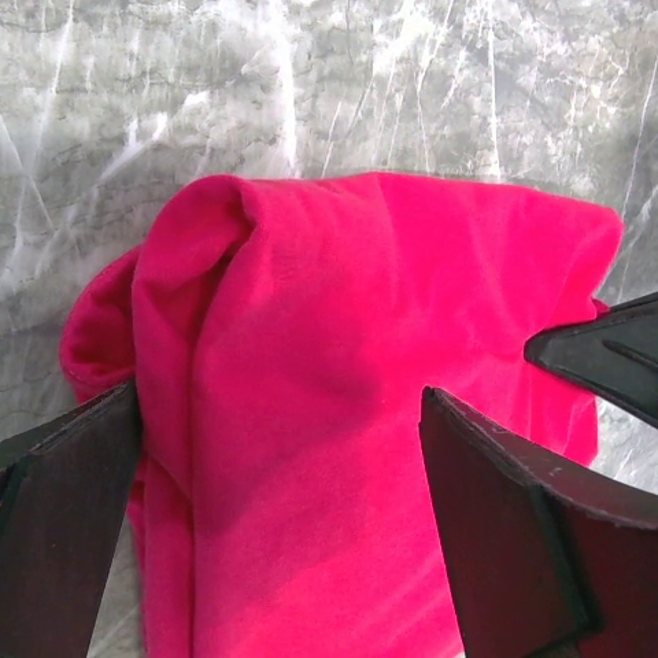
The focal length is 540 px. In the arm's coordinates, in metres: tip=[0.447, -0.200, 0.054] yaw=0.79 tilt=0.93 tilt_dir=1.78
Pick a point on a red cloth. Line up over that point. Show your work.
Red cloth: at (284, 315)
Spot straight below the gripper: (267, 390)
Error right in the picture ≈ 0.004 m
Error up in the picture ≈ 0.022 m
Picture right, in the arm's axes = (cos(yaw), sin(yaw)) = (cos(0.79), sin(0.79)) = (0.704, 0.710)
Picture up, in the arm's axes = (-sin(yaw), cos(yaw)) = (-0.710, 0.704)
Move = error right * picture right + error up * picture up = 0.004 * (0.704, 0.710) + 0.022 * (-0.710, 0.704) = (-0.013, 0.018) m
New position = tip + move = (0.447, -0.200) + (-0.013, 0.018) = (0.434, -0.182) m
Distance to move = sqrt((-0.013)^2 + 0.018^2) = 0.022 m
Lined up already (within 0.02 m)? 0.022 >= 0.02, so no
